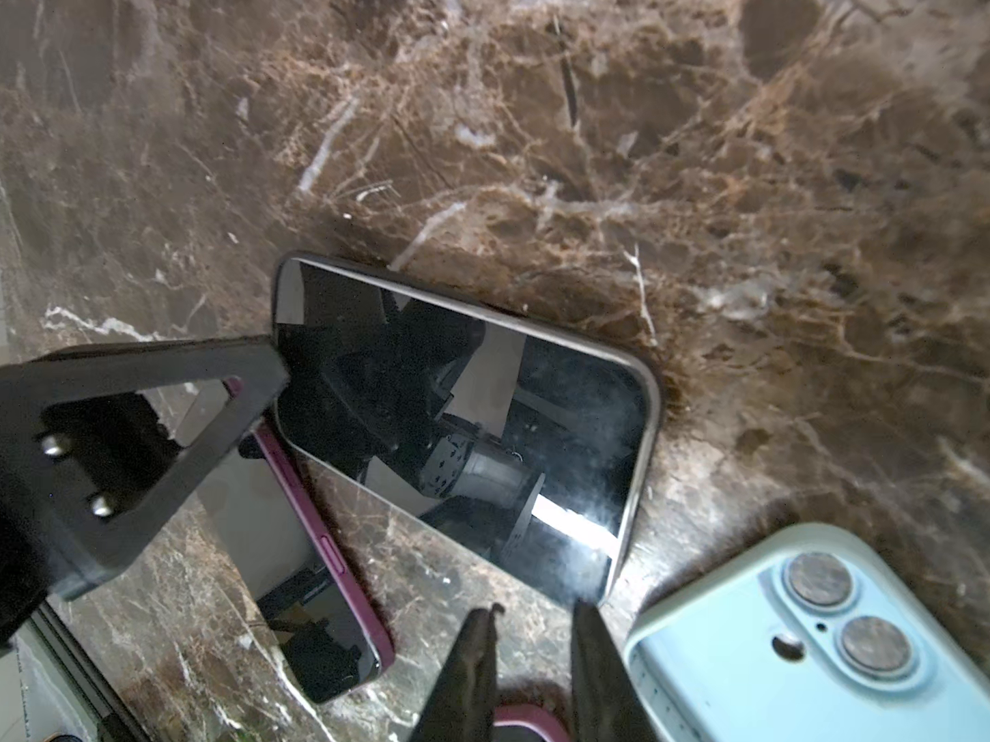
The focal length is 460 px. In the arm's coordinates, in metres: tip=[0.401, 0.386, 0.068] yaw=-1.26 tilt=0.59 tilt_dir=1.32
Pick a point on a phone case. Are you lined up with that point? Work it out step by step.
Phone case: at (781, 687)
Spot straight below the gripper: (601, 536)
Gap right in the image ≈ 0.047 m
Gap up in the image ≈ -0.032 m
Image right, in the arm's axes = (cos(yaw), sin(yaw)) = (cos(-1.26), sin(-1.26)) = (0.306, -0.952)
Image up, in the arm's axes = (-sin(yaw), cos(yaw)) = (0.952, 0.306)
Move = gap right × image right + gap up × image up = 0.047 × (0.306, -0.952) + (-0.032) × (0.952, 0.306) = (-0.016, -0.055) m
Target = tip + move = (0.401, 0.386) + (-0.016, -0.055) = (0.385, 0.331) m
Length of the move = √((-0.016)² + (-0.055)²) = 0.057 m
Lined up (within 0.02 m)? 0.057 ≥ 0.02, so no
